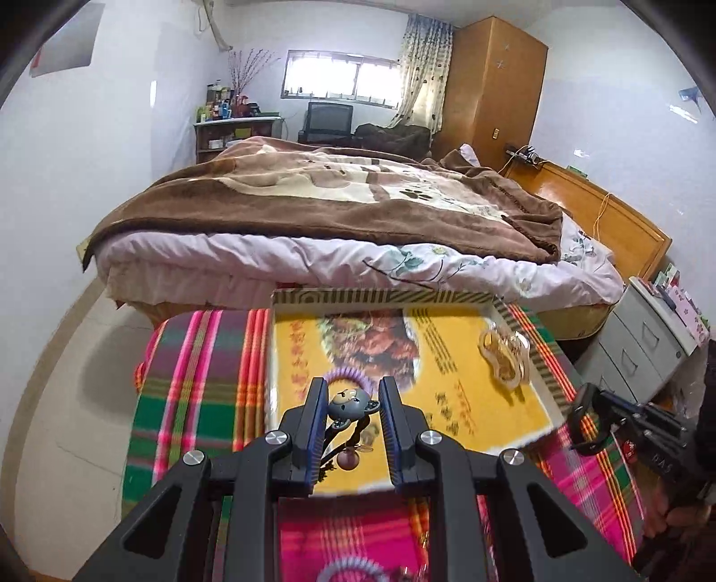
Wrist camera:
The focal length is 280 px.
(1) Between the grey cartoon charm near (x=347, y=400) and the surface at (x=332, y=211), what's closest to the camera?
Solution: The grey cartoon charm near (x=347, y=400) sits closer.
(2) How far is the grey cartoon charm near (x=347, y=400) away from the surface at (x=465, y=90)?
Solution: I'd say 2587 mm.
(3) Which one is more in the foreground, the surface at (x=560, y=268) or the surface at (x=491, y=297)?
Solution: The closer one is the surface at (x=491, y=297).
(4) Given the surface at (x=349, y=99) and the surface at (x=518, y=294), return the one farther from the camera.
Solution: The surface at (x=349, y=99) is deeper.
(5) Looking at this photo, what's the depth of the surface at (x=465, y=90)?
Solution: Roughly 1603 mm.
(6) If I'm looking through this camera, how far away is the surface at (x=414, y=262)?
Solution: Maybe 609 mm.
